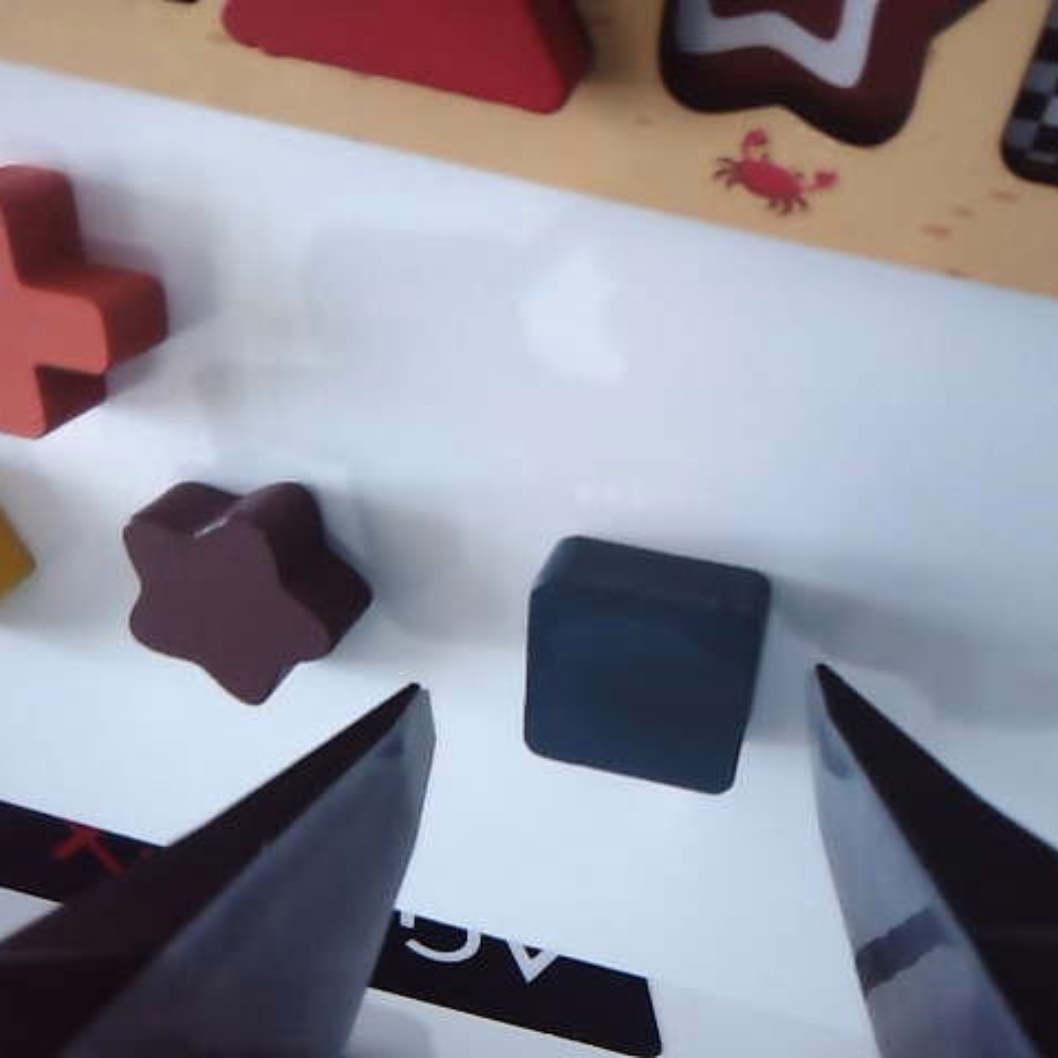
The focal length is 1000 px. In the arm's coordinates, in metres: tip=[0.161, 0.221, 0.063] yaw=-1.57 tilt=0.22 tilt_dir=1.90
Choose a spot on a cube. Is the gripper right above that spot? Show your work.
Cube: at (644, 662)
Spot straight below the gripper: (623, 688)
Offset right in the image ≈ 0.003 m
Offset up in the image ≈ 0.005 m
Image right, in the arm's axes = (cos(yaw), sin(yaw)) = (cos(-1.57), sin(-1.57)) = (0.001, -1.000)
Image up, in the arm's axes = (-sin(yaw), cos(yaw)) = (1.000, 0.001)
Move = offset right · image right + offset up · image up = 0.003 · (0.001, -1.000) + 0.005 · (1.000, 0.001) = (0.005, -0.003) m
Target = tip + move = (0.161, 0.221) + (0.005, -0.003) = (0.166, 0.218) m
Length of the move = √(0.005² + (-0.003)²) = 0.006 m
Lined up (within 0.02 m)? 0.006 < 0.02, so yes
